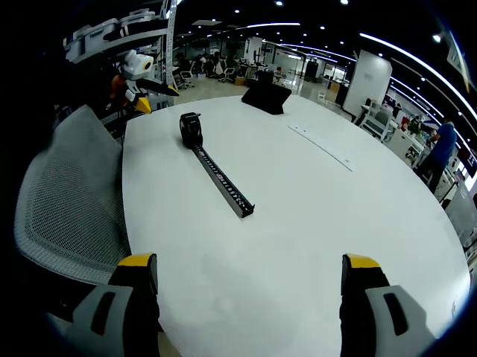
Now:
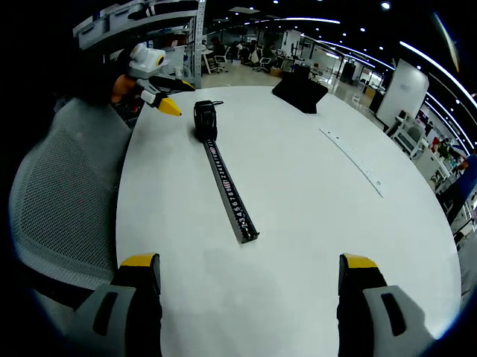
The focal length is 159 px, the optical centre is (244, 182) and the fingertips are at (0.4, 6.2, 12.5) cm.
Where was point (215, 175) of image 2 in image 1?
[209, 173]
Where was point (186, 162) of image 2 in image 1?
[179, 167]
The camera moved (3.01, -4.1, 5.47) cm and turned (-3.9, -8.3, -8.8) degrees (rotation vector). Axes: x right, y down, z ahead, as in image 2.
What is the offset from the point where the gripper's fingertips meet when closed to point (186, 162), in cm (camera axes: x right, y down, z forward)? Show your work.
In image 1: (179, 167)
Lens distortion: small
With the camera's turn undone = (179, 167) rotated by (3.9, 8.3, 8.8) degrees = (208, 149)
Parallax in x = 208 - 186 = 22 px
Pixels from centre = 208 - 244 = -36 px
Depth = (focal length × move right - pixels from centre × move ahead) / parallax = (159 × 3.01 - (-36) × 5.47) / 22 = (478.59 - (-196.92)) / 22 = 675.51 / 22 = 30.7 cm
Right of the camera ≈ -11.8 cm
Down from the camera ≈ -4.0 cm
From the fingertips = (right, down, depth) - fingertips = (-11.8, -4.0, 30.7) - (0.4, 6.2, 12.5) = (-12.2, -10.2, 18.2) cm
Between the fingers? no
